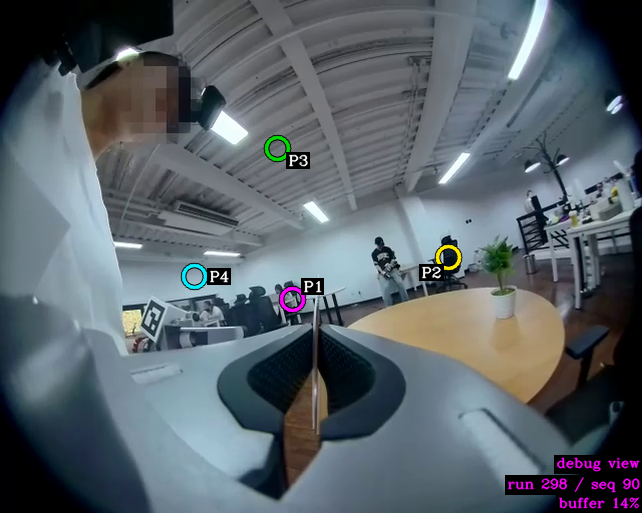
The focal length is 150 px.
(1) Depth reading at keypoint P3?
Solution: About 1.96 m
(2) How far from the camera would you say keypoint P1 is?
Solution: About 3.89 m
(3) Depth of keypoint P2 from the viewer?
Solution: About 2.74 m
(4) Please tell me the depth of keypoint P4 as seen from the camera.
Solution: About 4.28 m
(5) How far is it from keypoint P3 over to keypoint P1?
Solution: About 3.39 m
